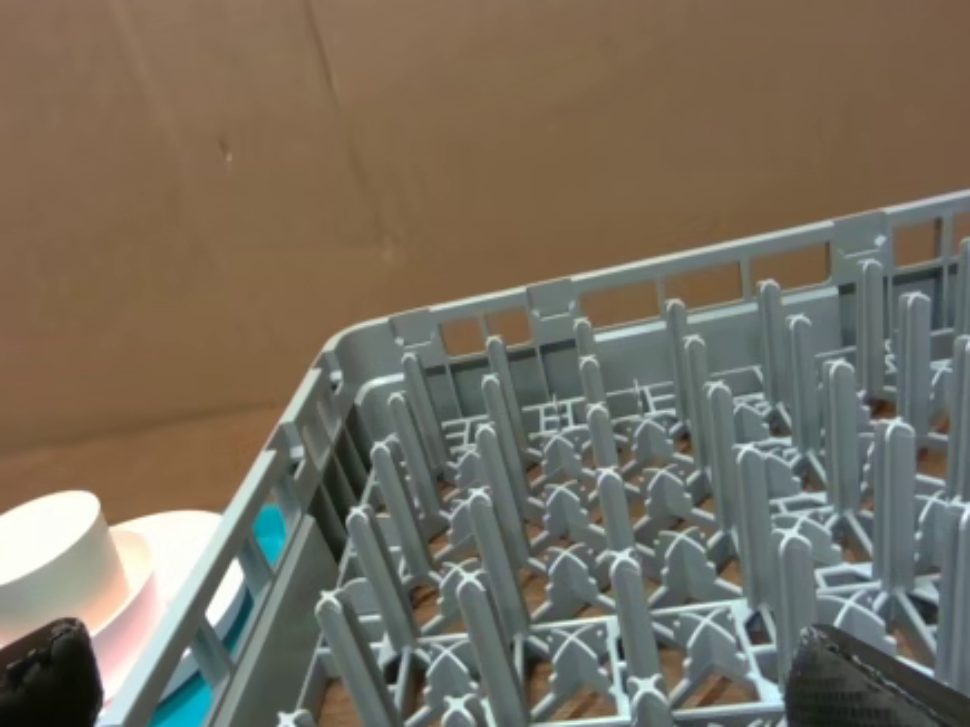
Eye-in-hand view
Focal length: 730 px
**Along the gripper's forward direction, how far do the fingertips have left to the grey dish rack at [661, 429]? Reply in plain English.**
Along the tool axis, the grey dish rack at [661, 429] sits beyond the tool tip by 30.1cm.

**how far left or right do the fingers have to go to be in line with the grey dish rack at [661, 429]
Reply in plain English.**
The left/right gap between the gripper fingers and the grey dish rack at [661, 429] measures 12.6cm to the right.

